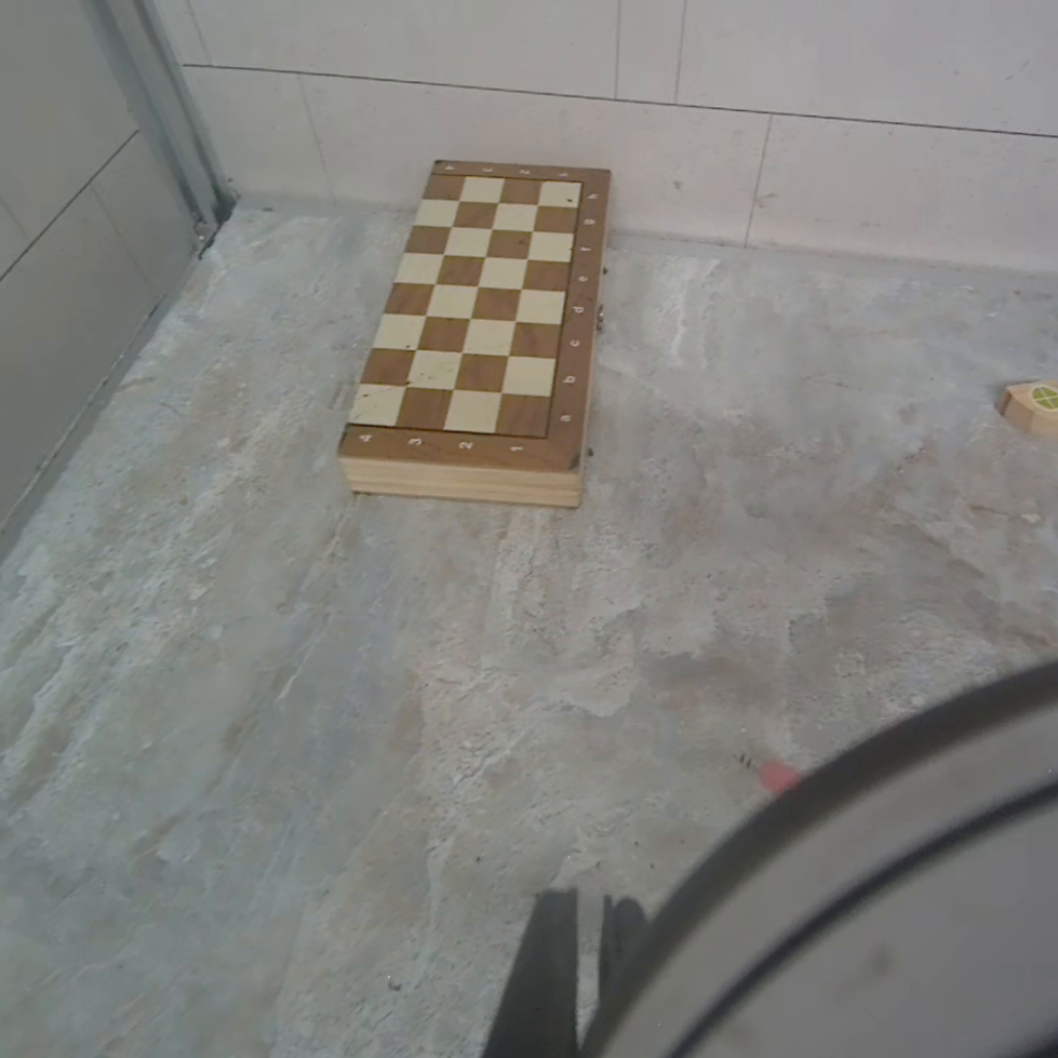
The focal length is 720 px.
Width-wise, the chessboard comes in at 12.0 centimeters.
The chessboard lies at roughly 37.5 centimeters from the camera.
